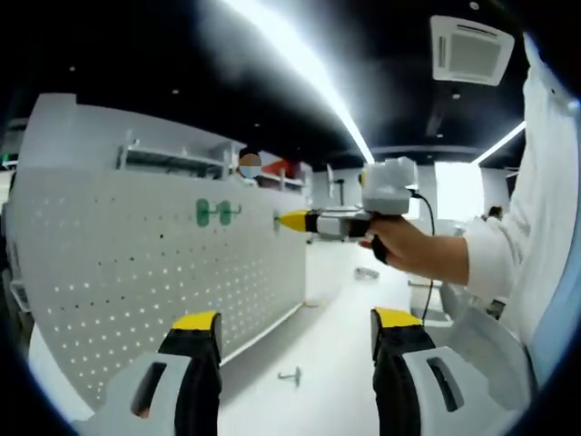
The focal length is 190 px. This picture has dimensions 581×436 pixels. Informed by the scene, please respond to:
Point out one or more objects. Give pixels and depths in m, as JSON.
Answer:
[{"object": "white table", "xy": [326, 363], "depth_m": 0.324}, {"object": "loose metal hook", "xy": [290, 377], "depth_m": 0.286}, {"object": "white pegboard mounting plate", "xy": [136, 263], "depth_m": 0.192}]

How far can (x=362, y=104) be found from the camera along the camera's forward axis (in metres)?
2.709

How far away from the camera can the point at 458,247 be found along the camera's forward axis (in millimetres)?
178

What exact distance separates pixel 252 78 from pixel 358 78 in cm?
146.0

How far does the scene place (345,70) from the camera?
189.6cm

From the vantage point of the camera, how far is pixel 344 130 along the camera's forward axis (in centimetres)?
377.3

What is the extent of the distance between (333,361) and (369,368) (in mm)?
82

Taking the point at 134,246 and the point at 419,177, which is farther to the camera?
the point at 419,177

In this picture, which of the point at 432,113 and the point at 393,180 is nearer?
the point at 393,180

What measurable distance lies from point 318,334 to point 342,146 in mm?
4920

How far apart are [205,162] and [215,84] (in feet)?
3.784

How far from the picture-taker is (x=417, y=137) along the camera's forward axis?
356.0 centimetres

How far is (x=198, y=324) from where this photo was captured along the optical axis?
84 millimetres

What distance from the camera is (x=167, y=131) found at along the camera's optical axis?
7.520 feet

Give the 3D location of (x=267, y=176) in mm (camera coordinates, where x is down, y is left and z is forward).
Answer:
(-867, 497, 3582)

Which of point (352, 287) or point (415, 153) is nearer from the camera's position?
point (352, 287)

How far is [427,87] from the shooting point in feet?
6.035

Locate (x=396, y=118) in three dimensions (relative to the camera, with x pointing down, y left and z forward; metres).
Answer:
(-2.009, -1.991, 2.961)
